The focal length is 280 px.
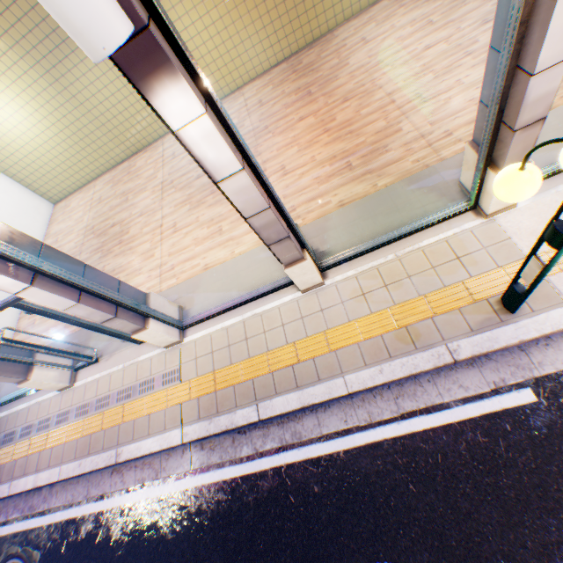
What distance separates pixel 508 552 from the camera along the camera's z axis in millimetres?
2795

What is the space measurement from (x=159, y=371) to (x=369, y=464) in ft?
12.6

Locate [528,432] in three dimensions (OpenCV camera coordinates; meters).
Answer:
(2.72, 1.66, 3.10)

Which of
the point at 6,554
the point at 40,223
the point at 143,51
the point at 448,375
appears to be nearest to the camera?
the point at 143,51

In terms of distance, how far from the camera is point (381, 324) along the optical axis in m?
4.00

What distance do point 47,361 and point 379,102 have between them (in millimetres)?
8743

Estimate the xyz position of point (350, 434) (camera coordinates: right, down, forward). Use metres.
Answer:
(0.93, 2.05, 3.78)

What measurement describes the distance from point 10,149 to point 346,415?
474 inches

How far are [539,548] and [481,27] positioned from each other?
846cm

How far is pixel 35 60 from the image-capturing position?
7176 millimetres

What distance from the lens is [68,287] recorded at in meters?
3.69

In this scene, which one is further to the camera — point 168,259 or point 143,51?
point 168,259

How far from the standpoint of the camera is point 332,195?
541cm

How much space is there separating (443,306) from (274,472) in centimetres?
328

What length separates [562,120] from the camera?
4.23 metres

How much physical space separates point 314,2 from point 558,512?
10.8 meters

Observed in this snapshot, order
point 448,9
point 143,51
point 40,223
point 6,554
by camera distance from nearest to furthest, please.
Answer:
point 143,51
point 6,554
point 448,9
point 40,223

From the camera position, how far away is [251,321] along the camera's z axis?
16.1ft

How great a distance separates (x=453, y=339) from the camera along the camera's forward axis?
3582 millimetres

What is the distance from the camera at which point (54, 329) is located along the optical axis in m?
7.23

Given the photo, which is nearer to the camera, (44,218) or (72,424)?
(72,424)

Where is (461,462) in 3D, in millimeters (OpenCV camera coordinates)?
(2056, 2066, 3217)

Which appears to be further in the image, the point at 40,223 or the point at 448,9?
the point at 40,223
